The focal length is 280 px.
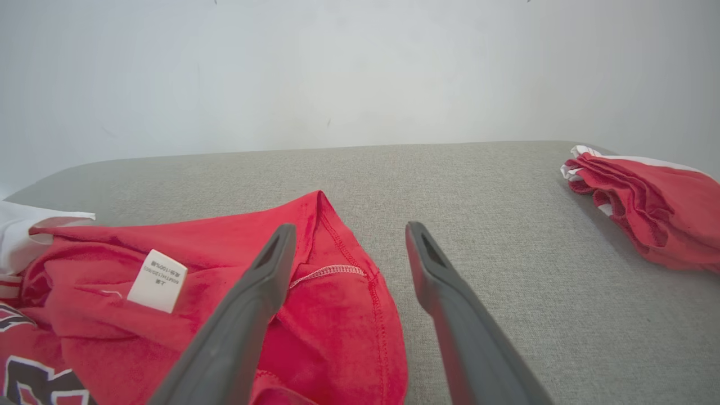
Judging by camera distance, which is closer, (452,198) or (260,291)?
(260,291)

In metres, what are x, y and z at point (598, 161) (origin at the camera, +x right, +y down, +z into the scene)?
(0.230, -0.059, 0.258)

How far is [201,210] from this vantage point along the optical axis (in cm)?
30.5

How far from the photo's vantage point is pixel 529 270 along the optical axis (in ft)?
0.690

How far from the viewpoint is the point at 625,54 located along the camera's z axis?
0.484 m

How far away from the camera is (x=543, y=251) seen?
0.224 metres

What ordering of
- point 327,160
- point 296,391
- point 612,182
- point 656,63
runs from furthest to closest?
point 656,63, point 327,160, point 612,182, point 296,391

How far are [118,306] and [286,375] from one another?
10.4 cm

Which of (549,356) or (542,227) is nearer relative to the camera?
(549,356)

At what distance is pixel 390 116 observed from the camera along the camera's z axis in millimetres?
592

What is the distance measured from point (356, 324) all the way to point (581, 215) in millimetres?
241

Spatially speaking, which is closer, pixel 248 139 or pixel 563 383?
pixel 563 383

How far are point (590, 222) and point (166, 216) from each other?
43.4 centimetres

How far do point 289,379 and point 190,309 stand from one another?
3.07 inches

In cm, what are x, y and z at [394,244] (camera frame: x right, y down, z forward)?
(3.0, 1.9, 24.1)

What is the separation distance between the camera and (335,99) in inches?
23.06

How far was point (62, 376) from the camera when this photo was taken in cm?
14.6

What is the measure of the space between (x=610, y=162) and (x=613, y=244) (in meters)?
0.078

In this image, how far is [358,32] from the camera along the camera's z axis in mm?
516

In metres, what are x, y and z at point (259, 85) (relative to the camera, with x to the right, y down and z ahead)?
(-0.219, -0.297, 0.585)

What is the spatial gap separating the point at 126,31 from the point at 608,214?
88.7cm

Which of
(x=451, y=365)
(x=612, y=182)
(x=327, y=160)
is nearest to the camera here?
(x=451, y=365)

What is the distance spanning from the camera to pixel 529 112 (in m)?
0.558
